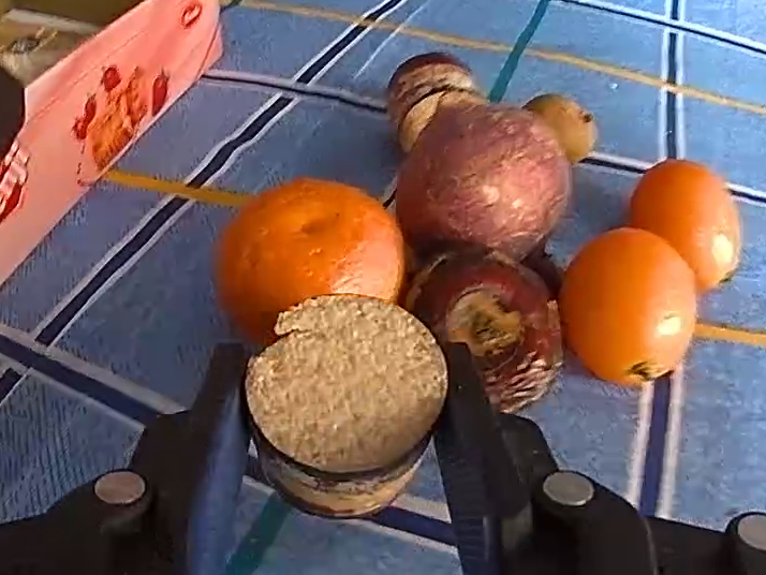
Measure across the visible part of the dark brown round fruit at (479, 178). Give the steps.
Physical span ≈ 4.5 cm
Endpoints: (400, 171), (570, 188)
Span in the image = √((570 - 400)² + (188 - 171)²) = 171 px
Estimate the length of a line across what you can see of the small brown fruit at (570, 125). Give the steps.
Physical span ≈ 2.6 cm
Endpoints: (544, 94), (591, 150)
Span in the image = √((591 - 544)² + (150 - 94)²) = 73 px
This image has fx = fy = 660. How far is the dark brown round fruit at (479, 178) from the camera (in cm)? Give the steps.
Depth = focal length × physical span / span in the image = 660 × 4.5 / 171 = 17.4 cm
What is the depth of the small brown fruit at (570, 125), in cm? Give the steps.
Depth = focal length × physical span / span in the image = 660 × 2.6 / 73 = 23.5 cm
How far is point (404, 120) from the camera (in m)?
0.217
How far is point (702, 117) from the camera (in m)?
0.261
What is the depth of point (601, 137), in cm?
24.7
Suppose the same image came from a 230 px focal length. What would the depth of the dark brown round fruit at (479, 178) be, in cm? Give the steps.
Depth = focal length × physical span / span in the image = 230 × 4.5 / 171 = 6.1 cm
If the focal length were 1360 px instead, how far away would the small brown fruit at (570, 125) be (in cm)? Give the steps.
Depth = focal length × physical span / span in the image = 1360 × 2.6 / 73 = 48.4 cm
